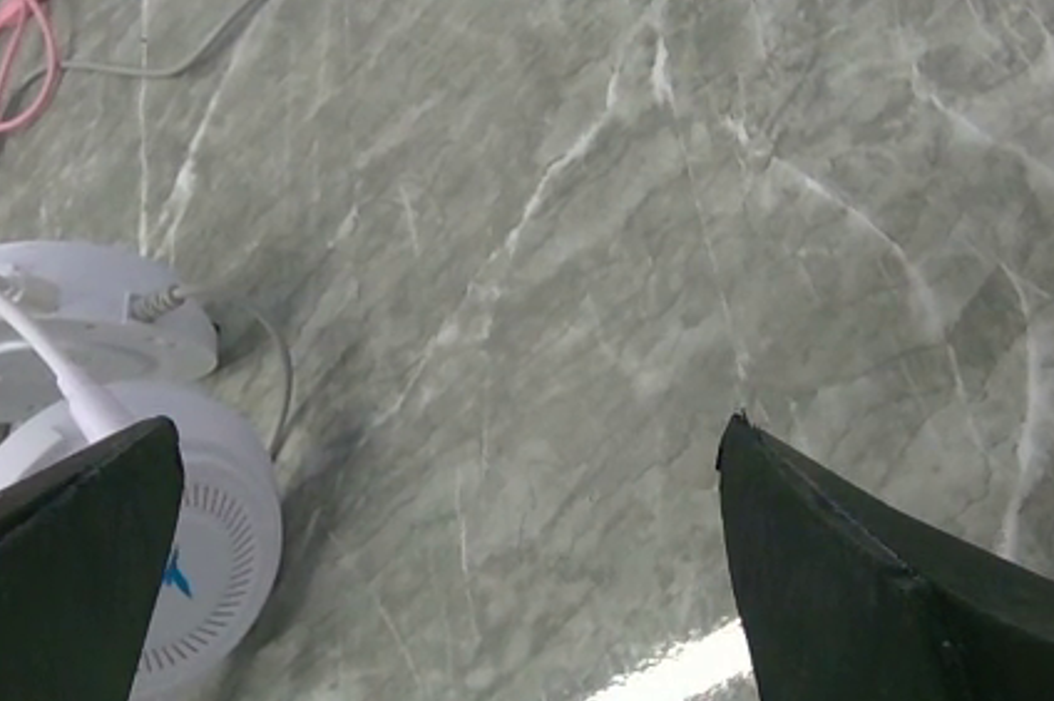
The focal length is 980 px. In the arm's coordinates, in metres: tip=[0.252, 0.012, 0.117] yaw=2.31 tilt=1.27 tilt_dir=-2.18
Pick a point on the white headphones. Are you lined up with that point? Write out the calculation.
White headphones: pixel (21, 304)
Where the gripper would land, going straight down: (738, 523)
Error right in the image ≈ -0.179 m
Error up in the image ≈ 0.067 m
Image right, in the arm's axes = (cos(yaw), sin(yaw)) = (cos(2.31), sin(2.31)) = (-0.674, 0.739)
Image up, in the arm's axes = (-sin(yaw), cos(yaw)) = (-0.739, -0.674)
Move = error right · image right + error up · image up = -0.179 · (-0.674, 0.739) + 0.067 · (-0.739, -0.674) = (0.071, -0.177) m
Goal = tip + move = (0.252, 0.012) + (0.071, -0.177) = (0.323, -0.165) m
Distance to move = √(0.071² + (-0.177)²) = 0.191 m
Lined up (within 0.02 m)? 0.191 ≥ 0.02, so no
